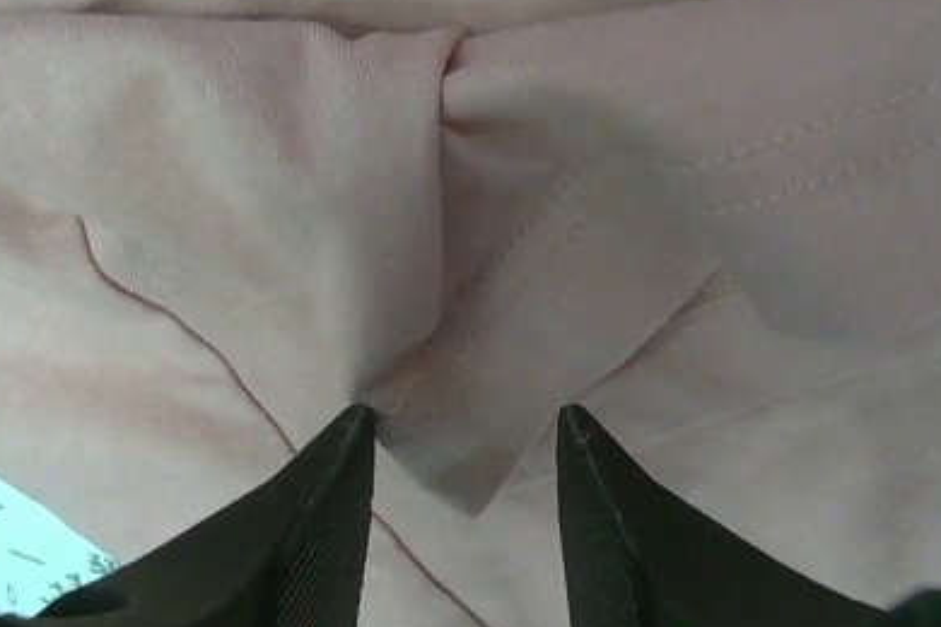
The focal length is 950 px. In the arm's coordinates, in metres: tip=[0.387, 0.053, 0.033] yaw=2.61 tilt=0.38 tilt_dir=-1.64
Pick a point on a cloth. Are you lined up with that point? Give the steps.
Cloth: at (741, 85)
Going straight down, the gripper lands at: (470, 398)
Gap right in the image ≈ 0.035 m
Gap up in the image ≈ 0.057 m
Image right, in the arm's axes = (cos(yaw), sin(yaw)) = (cos(2.61), sin(2.61)) = (-0.862, 0.507)
Image up, in the arm's axes = (-sin(yaw), cos(yaw)) = (-0.507, -0.862)
Move = gap right × image right + gap up × image up = 0.035 × (-0.862, 0.507) + 0.057 × (-0.507, -0.862) = (-0.059, -0.031) m
New position = tip + move = (0.387, 0.053) + (-0.059, -0.031) = (0.328, 0.022) m
Length of the move = √((-0.059)² + (-0.031)²) = 0.067 m
Lined up (within 0.02 m)? 0.067 ≥ 0.02, so no
